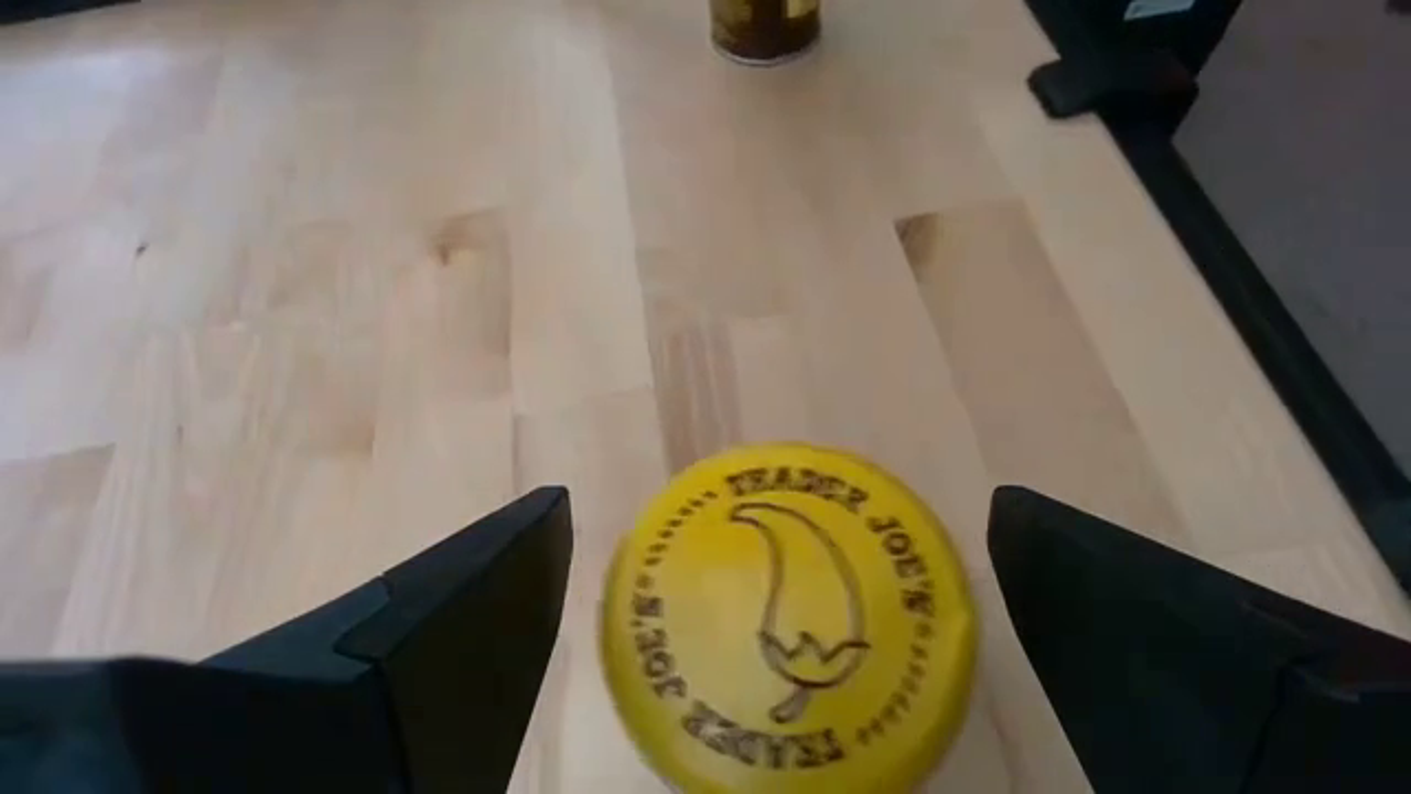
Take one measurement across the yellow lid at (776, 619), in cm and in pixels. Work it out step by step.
Physical span: about 4.6 cm
Edge pixels: (602, 619), (973, 619)
Span in the image = 973 - 602 = 371 px
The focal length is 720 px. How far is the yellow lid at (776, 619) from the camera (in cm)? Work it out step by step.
Depth = focal length * physical span / span in the image = 720 * 4.6 / 371 = 8.9 cm
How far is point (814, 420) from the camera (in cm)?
22.2
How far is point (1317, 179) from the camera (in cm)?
128.7
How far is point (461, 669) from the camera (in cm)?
7.1
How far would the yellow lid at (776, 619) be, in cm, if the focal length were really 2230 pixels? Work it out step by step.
Depth = focal length * physical span / span in the image = 2230 * 4.6 / 371 = 27.6 cm
